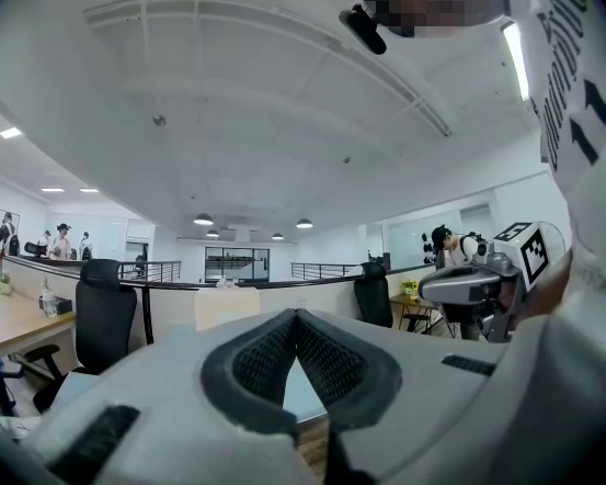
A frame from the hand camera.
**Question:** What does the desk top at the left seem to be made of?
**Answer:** Wood.

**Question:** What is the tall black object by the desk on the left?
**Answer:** An office chair.

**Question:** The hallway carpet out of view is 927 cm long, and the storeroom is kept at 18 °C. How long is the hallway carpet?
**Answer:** The hallway carpet is 927 cm long.

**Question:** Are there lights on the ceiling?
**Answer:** Yes, there are.

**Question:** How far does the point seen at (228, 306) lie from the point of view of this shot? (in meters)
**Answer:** About 0.57 meters from the camera.

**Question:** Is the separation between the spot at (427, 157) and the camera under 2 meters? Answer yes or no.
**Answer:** No

